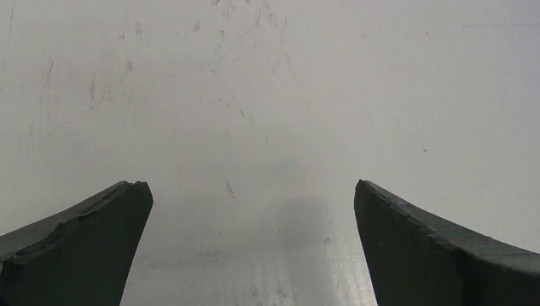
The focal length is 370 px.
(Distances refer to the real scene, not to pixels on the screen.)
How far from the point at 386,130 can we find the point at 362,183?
96mm

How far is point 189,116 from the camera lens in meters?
0.229

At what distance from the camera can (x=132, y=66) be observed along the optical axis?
23.8 cm

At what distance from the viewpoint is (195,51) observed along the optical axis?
0.244 metres

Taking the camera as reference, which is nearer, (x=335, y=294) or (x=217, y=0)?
(x=335, y=294)

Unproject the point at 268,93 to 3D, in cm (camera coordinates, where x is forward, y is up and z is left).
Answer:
(23.7, 3.8, 0.1)

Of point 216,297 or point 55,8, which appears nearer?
point 216,297

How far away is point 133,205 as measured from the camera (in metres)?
0.138

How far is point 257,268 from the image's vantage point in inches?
8.05

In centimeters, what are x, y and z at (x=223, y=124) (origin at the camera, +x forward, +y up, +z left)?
(22.9, 1.8, 2.9)

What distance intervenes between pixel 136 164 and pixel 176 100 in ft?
0.155

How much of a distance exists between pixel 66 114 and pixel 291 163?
0.143 meters

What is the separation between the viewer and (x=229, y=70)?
240mm

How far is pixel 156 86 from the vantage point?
234mm

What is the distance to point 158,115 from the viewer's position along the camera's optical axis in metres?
0.228

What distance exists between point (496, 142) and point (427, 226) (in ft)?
0.539

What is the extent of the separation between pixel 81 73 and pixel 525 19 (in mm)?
301

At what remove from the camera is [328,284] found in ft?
0.670

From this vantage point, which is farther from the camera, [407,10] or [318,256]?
[407,10]

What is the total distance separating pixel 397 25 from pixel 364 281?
0.554 ft

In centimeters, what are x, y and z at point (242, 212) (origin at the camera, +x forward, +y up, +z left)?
(21.3, -3.4, 1.6)
